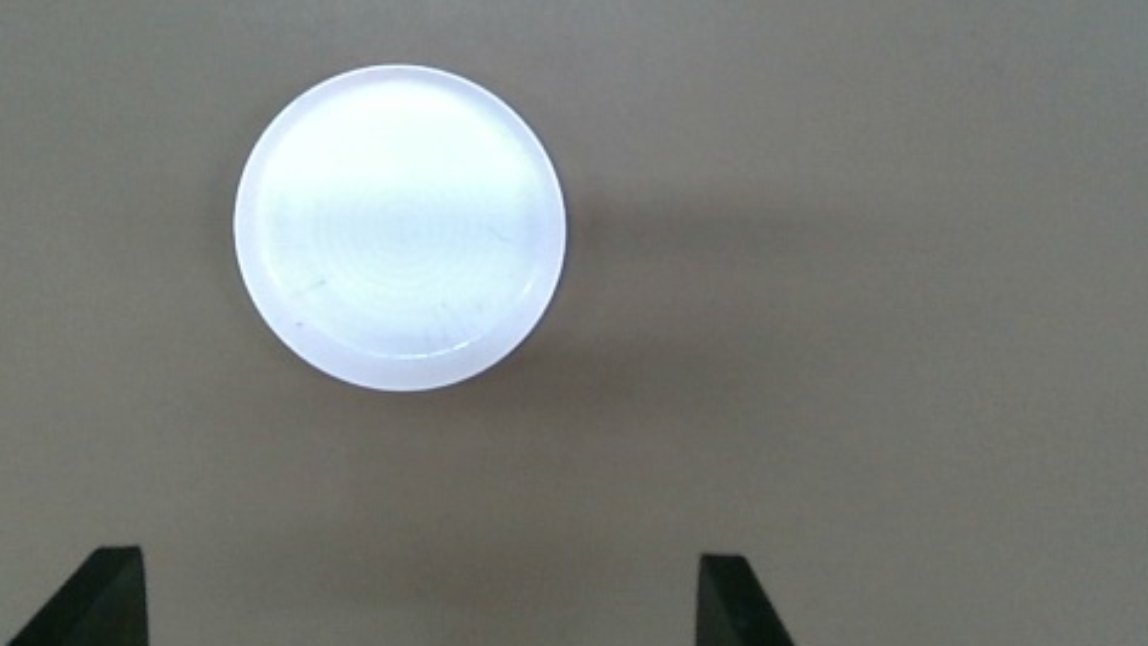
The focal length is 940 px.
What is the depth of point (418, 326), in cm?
54.7
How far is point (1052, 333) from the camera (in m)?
0.544
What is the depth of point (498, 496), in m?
0.568
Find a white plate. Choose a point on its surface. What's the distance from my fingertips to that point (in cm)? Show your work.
Where the fingertips would meet: at (429, 576), depth ≈ 16.4 cm
White plate: at (401, 227), depth ≈ 53.7 cm
Forward = object depth - fingertip depth = 53.7 - 16.4 = 37.3 cm
Right of the fingertips ≈ -4.0 cm
Down from the fingertips ≈ -6.4 cm
Distance = √(forward² + right² + down²) = √(37.3² + (-4.0)² + (-6.4)²) = 38.1 cm
